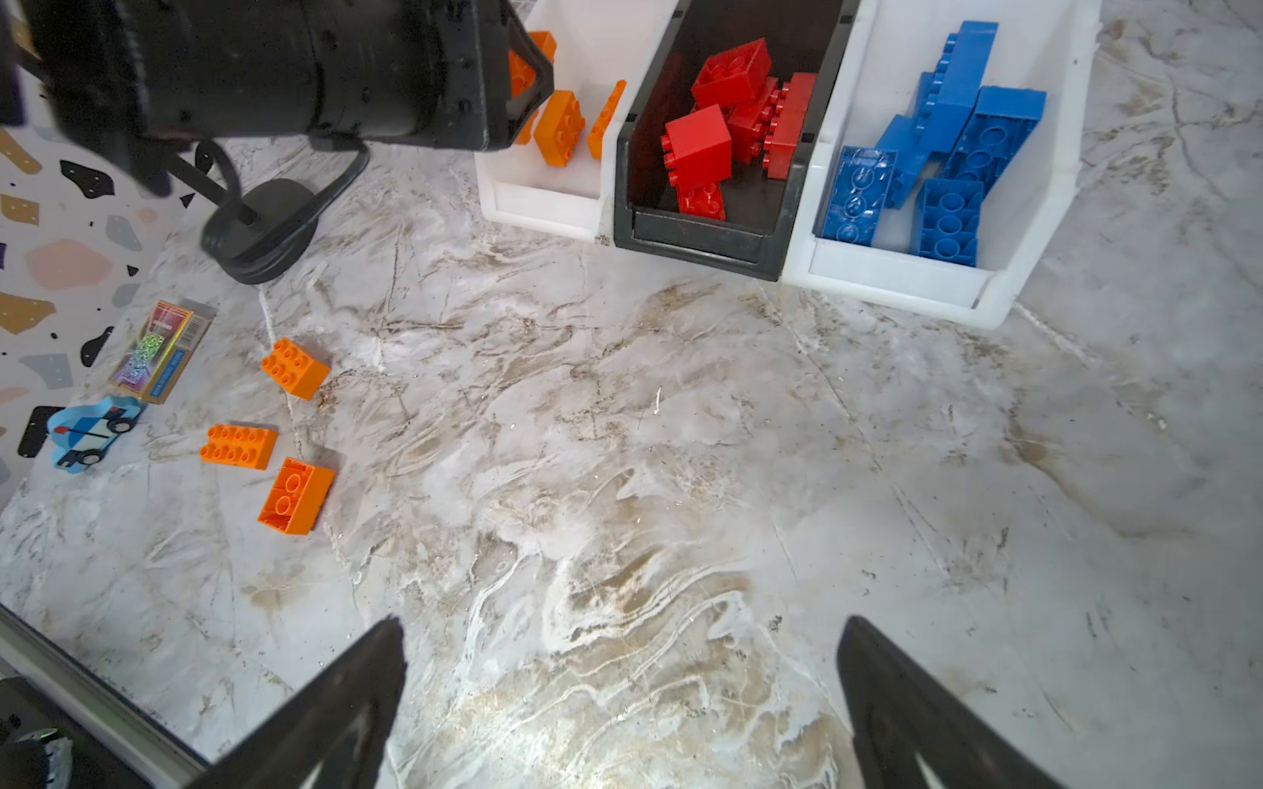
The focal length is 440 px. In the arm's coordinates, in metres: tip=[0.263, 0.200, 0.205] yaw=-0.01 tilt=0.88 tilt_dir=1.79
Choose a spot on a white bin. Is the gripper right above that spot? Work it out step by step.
White bin: pixel (1046, 39)
Where the gripper would land: (700, 603)
Gap right in the image ≈ 0.229 m
Gap up in the image ≈ 0.289 m
Image right, in the arm's axes = (cos(yaw), sin(yaw)) = (cos(-0.01), sin(-0.01)) = (1.000, -0.010)
Image up, in the arm's axes = (-sin(yaw), cos(yaw)) = (0.010, 1.000)
Move = gap right × image right + gap up × image up = 0.229 × (1.000, -0.010) + 0.289 × (0.010, 1.000) = (0.232, 0.287) m
New position = tip + move = (0.263, 0.200) + (0.232, 0.287) = (0.495, 0.487) m
Length of the move = √(0.232² + 0.287²) = 0.369 m
Lined up (within 0.02 m)? 0.369 ≥ 0.02, so no
